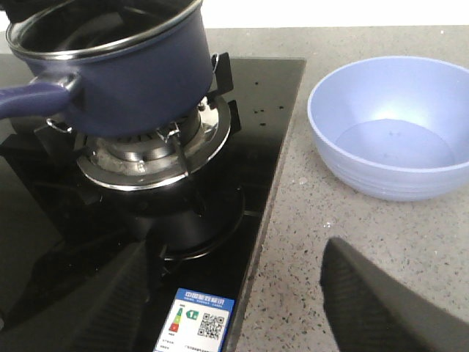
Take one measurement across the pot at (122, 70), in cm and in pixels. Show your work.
True size ~ 15.5 cm
Opposite edges: (30, 68), (212, 68)
Apparent size = 212 - 30 = 182 px
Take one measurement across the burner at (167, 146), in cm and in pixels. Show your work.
True size ~ 16.2 cm
Opposite edges: (83, 172), (230, 128)
Apparent size = sqrt((230 - 83)**2 + (172 - 128)**2) = 153 px
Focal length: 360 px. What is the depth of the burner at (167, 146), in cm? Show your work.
Depth = focal length * true size / apparent size = 360 * 16.2 / 153 = 38.1 cm
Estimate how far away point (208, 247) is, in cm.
30.1
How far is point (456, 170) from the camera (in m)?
0.239
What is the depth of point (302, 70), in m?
0.473
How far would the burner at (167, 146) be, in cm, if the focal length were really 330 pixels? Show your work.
Depth = focal length * true size / apparent size = 330 * 16.2 / 153 = 34.9 cm
